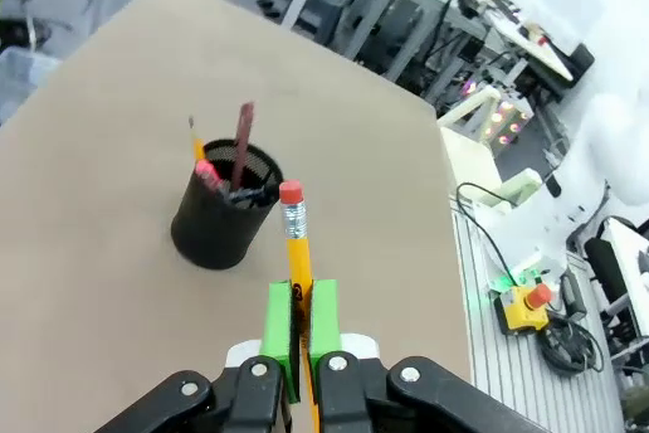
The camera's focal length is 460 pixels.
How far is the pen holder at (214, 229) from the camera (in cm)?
39.9
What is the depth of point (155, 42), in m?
0.638
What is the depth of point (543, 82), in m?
2.982
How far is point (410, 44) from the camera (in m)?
2.352
